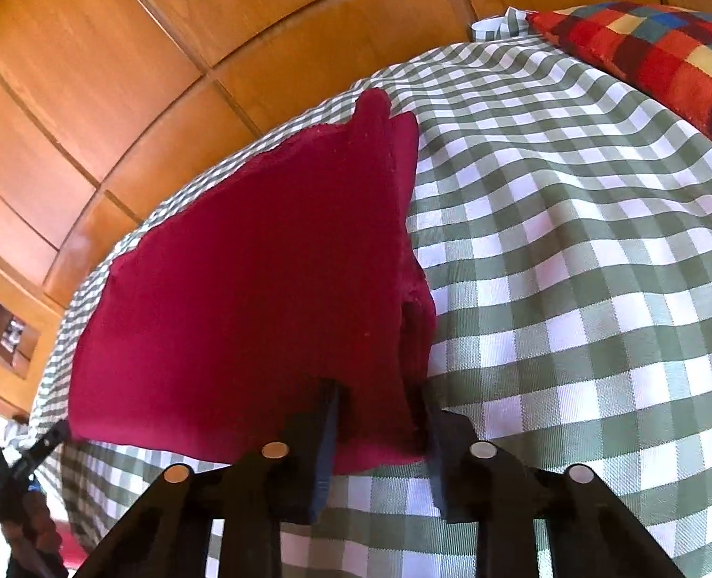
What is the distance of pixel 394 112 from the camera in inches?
10.17

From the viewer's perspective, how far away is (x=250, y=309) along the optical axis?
0.564ft

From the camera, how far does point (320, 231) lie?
0.166 meters

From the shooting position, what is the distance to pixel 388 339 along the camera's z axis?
0.402ft

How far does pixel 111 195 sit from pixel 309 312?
69.6 cm

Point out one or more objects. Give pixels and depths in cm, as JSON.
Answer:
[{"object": "bedspread", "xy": [592, 272], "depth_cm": 10.9}]

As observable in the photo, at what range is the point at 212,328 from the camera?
0.180m

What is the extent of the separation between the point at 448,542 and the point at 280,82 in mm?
534

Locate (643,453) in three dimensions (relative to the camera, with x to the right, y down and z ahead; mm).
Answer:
(90, 51, 64)

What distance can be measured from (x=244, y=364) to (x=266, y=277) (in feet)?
0.156

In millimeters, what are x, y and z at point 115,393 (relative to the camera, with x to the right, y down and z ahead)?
(-192, 77, 200)

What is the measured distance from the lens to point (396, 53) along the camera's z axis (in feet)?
1.233

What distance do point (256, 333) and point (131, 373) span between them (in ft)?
0.431

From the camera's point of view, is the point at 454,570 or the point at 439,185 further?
the point at 439,185

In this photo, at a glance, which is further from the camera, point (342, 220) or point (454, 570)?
point (342, 220)

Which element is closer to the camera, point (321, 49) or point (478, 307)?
point (478, 307)

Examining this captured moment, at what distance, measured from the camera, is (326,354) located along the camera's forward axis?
136mm

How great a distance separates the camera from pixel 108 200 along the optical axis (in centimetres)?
56.6
